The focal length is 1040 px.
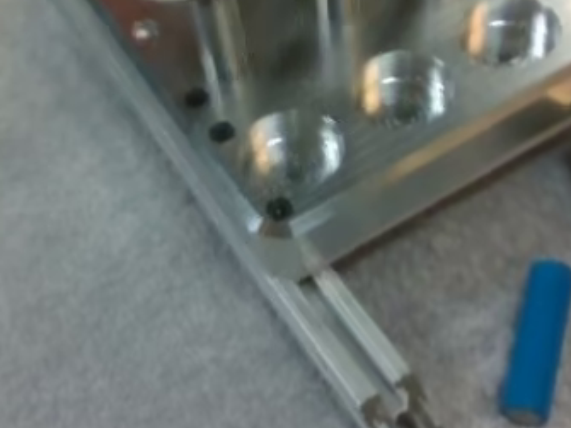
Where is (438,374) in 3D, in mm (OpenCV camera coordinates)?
(60, 63, 403)

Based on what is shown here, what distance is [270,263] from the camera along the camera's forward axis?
0.398 meters

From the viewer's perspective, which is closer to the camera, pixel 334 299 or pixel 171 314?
pixel 334 299

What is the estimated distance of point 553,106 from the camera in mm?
421

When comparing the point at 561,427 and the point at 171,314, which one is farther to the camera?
the point at 171,314

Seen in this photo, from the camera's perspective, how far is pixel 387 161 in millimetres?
396

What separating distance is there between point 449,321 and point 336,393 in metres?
0.055

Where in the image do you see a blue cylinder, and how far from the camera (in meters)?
(537, 336), 0.390 meters

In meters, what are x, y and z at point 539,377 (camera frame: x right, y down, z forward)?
(0.093, 0.060, 0.381)

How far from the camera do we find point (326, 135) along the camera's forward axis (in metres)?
0.407

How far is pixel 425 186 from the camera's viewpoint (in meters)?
0.410

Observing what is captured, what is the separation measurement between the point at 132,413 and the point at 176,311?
1.88 inches

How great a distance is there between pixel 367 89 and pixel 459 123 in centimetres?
4.1

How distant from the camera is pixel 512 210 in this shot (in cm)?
44.3

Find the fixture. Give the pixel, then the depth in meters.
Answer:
(409, 29), 0.432 meters

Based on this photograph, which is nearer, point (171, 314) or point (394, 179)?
point (394, 179)

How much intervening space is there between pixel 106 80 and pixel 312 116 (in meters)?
0.146

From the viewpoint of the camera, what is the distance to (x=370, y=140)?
402mm

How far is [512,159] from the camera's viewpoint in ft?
1.504
